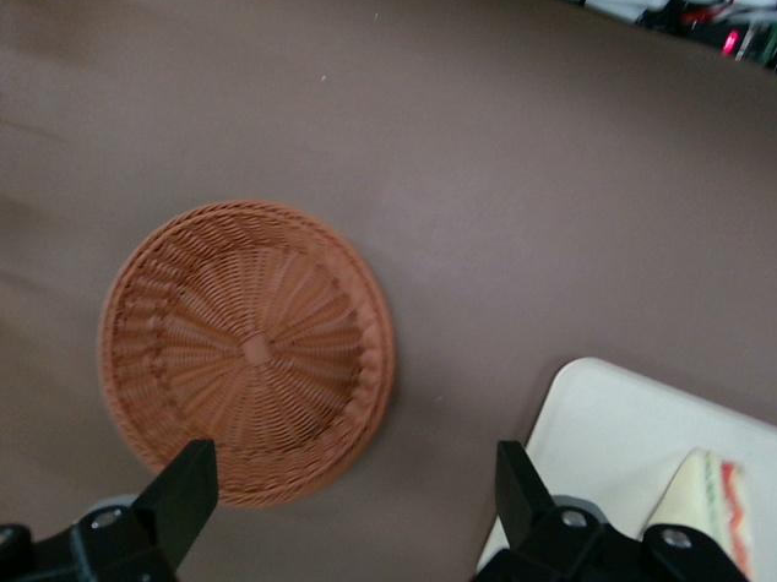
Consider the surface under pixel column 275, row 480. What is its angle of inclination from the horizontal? About 62°
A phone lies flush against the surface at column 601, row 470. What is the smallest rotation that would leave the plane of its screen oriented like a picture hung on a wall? About 90°
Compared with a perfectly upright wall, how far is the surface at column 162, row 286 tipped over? About 39°
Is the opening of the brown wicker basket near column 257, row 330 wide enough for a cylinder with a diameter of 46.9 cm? No
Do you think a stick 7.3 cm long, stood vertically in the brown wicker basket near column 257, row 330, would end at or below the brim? No
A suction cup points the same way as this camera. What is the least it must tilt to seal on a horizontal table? About 6°
